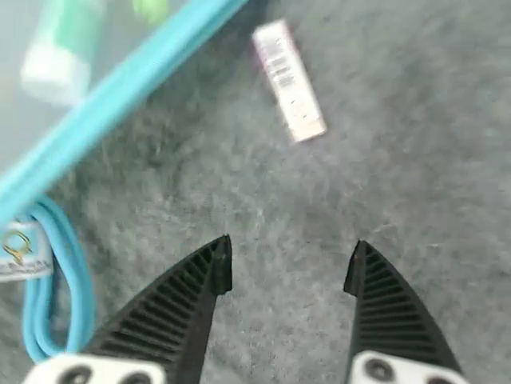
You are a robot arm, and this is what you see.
Can you estimate how long the small white barcoded label is, in mm? Use a full sentence. Answer: Along its longest axis, the small white barcoded label measures 62 mm.
Any idea how wide the small white barcoded label is, in mm? Use a full sentence. Answer: The breadth of the small white barcoded label is about 20 mm.
